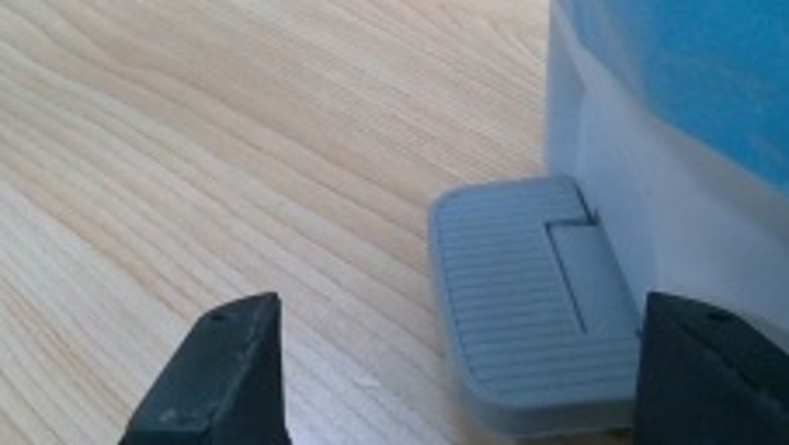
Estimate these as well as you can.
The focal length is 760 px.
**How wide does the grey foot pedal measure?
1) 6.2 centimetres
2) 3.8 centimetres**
2

